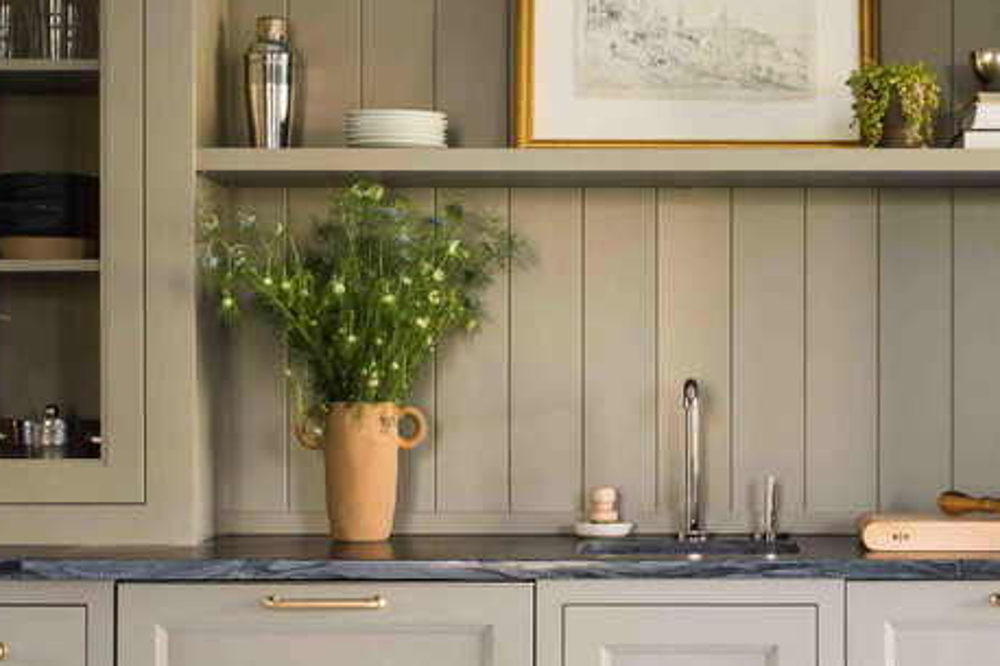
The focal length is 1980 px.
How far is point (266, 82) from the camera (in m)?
3.205
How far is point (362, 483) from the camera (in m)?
3.150
